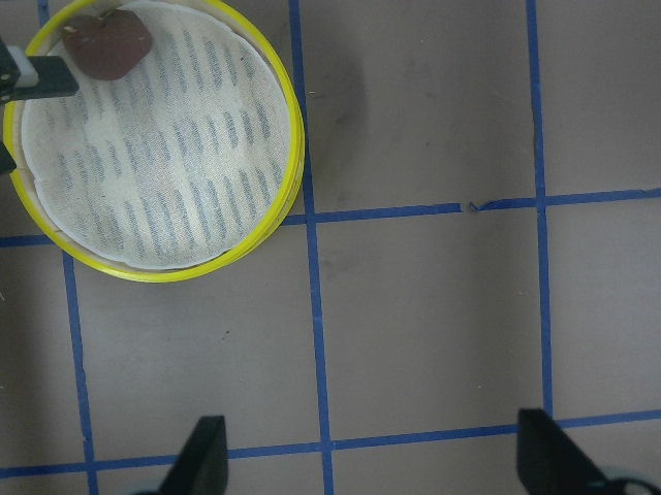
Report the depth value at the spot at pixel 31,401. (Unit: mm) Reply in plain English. 483 mm.
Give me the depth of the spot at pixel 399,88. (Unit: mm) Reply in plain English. The spot at pixel 399,88 sits about 475 mm away.
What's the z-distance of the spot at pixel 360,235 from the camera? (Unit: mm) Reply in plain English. It's 485 mm away.
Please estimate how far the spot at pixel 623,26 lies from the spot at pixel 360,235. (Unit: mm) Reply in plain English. About 339 mm, straight-line.
